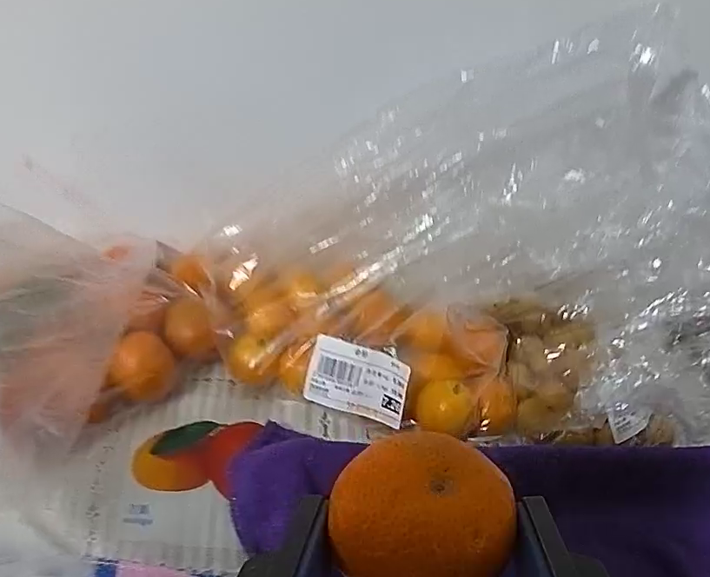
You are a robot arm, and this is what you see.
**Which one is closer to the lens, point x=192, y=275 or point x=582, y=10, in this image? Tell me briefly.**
Of point x=192, y=275 and point x=582, y=10, the lower depth value goes to point x=582, y=10.

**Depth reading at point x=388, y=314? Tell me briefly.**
The z-distance from the camera to point x=388, y=314 is 289 millimetres.

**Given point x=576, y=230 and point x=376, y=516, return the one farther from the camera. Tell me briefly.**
From the camera's viewpoint, the farther of point x=576, y=230 and point x=376, y=516 is point x=576, y=230.

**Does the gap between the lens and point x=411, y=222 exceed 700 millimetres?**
no

